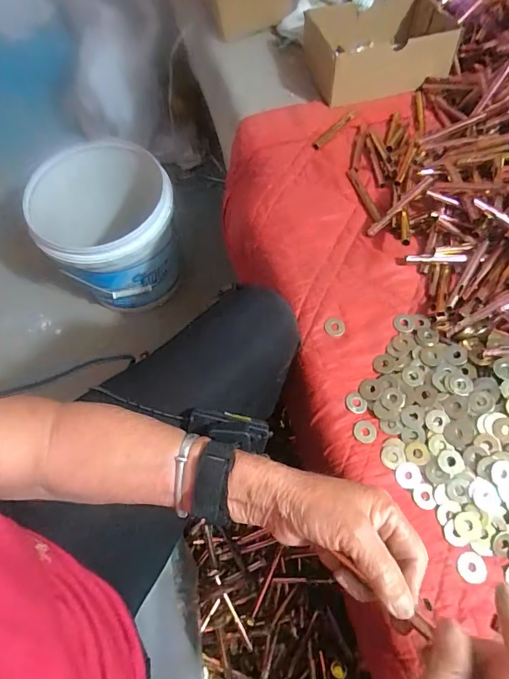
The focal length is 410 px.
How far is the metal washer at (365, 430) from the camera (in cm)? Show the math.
Endpoints: (352, 432), (377, 432)
Actual size ≈ 2.3 cm
Apparent size = 377 − 352 = 25 px
Distance from the camera = focal length × actual size ÷ apparent size = 410 × 2.3 ÷ 25 = 37.7 cm
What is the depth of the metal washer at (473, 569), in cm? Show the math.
Endpoints: (472, 551), (472, 584)
Actual size ≈ 2.8 cm
Apparent size = 584 − 551 = 33 px
Distance from the camera = focal length × actual size ÷ apparent size = 410 × 2.8 ÷ 33 = 34.8 cm
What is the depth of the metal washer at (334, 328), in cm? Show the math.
Endpoints: (323, 327), (345, 327)
Actual size ≈ 2.3 cm
Apparent size = 345 − 323 = 22 px
Distance from the camera = focal length × actual size ÷ apparent size = 410 × 2.3 ÷ 22 = 42.9 cm
